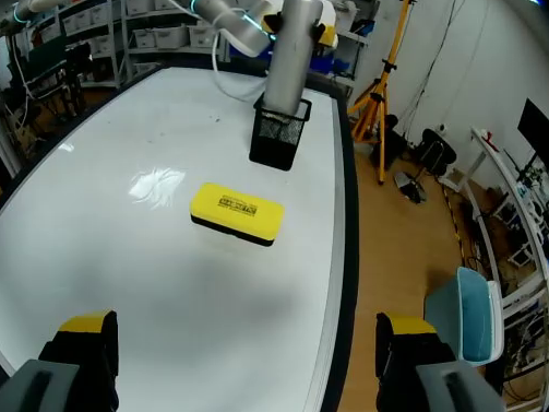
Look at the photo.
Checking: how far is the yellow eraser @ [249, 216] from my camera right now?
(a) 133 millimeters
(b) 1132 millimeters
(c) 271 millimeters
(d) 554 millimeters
c
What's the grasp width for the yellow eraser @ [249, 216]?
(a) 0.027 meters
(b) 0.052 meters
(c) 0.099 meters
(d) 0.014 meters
b
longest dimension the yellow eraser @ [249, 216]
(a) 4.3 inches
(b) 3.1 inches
a
